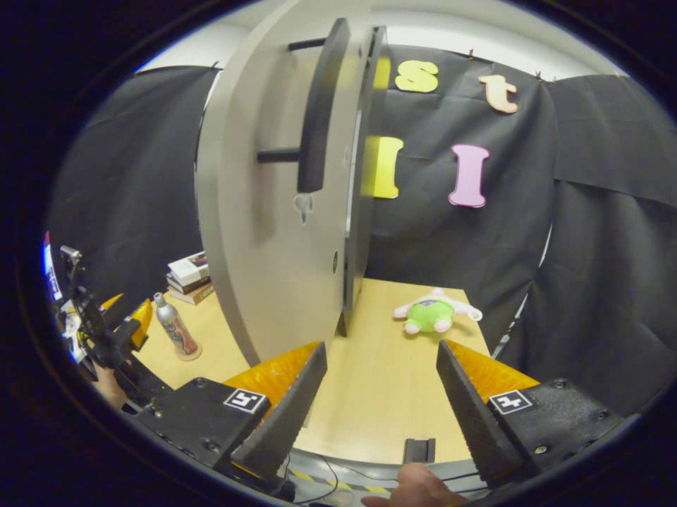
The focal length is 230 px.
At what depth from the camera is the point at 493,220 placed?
75.2cm

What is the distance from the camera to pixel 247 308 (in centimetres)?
12.5

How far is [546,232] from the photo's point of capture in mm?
669

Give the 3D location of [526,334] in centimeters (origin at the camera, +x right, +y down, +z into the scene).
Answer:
(86.8, 44.2, 73.1)

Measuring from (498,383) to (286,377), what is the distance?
0.352ft

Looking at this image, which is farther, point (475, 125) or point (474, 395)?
point (475, 125)

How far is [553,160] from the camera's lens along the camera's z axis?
1.834ft

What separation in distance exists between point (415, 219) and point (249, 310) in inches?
32.83

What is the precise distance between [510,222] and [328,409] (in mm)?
970

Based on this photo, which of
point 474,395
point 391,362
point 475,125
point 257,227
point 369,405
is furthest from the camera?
point 475,125

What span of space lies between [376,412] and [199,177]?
497 millimetres

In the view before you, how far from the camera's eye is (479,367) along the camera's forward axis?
0.089 m

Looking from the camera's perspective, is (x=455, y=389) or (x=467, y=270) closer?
(x=455, y=389)

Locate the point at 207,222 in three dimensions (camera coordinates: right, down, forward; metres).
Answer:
(-0.064, -0.017, 0.095)

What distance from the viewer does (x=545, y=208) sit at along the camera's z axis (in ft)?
2.110

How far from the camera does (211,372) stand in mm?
403

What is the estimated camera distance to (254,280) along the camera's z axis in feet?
0.439

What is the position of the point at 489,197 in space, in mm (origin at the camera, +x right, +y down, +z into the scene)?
(589, -265, 734)

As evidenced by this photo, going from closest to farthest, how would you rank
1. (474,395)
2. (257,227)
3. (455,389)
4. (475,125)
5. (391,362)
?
(474,395) < (455,389) < (257,227) < (391,362) < (475,125)

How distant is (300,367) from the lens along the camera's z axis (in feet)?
0.372

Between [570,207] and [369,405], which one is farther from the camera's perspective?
[570,207]

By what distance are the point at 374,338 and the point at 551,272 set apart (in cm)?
81.2

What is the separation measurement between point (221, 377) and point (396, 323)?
522mm
